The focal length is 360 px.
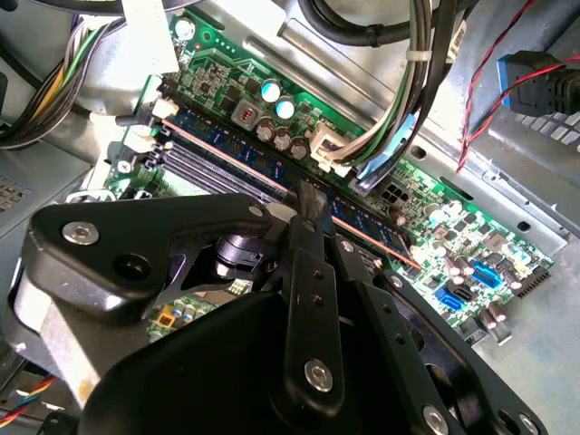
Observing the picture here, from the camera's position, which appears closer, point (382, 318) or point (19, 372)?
point (382, 318)

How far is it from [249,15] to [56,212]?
4.80 inches

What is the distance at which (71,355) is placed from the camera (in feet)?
0.201

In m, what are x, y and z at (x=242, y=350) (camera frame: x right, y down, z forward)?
(-0.009, 0.026, 0.069)

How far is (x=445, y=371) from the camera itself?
0.095m

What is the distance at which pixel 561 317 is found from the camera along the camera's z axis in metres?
0.199

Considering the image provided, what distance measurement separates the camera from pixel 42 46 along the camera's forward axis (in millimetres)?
162

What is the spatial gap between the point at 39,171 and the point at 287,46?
0.127 m

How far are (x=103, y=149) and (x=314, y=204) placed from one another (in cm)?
11.8

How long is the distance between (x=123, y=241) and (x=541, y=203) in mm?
143

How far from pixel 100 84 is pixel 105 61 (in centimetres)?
1.2

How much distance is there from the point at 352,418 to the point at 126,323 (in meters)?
0.045

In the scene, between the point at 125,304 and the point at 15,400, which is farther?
the point at 15,400

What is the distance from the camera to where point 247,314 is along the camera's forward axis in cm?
7.9

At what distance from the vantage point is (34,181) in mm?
156

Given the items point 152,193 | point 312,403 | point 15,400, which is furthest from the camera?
point 15,400

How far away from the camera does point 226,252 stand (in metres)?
0.106

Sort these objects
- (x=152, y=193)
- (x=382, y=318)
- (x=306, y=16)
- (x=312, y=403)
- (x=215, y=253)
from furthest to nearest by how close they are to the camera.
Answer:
(x=152, y=193) > (x=306, y=16) > (x=215, y=253) > (x=382, y=318) > (x=312, y=403)

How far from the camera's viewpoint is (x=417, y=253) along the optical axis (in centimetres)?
18.9

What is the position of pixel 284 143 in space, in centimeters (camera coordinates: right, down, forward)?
(-0.2, -3.3, 16.2)

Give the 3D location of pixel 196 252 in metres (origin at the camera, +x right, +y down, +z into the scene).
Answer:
(-0.025, 0.009, 0.096)

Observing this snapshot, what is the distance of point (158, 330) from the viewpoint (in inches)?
9.28

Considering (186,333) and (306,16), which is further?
(306,16)
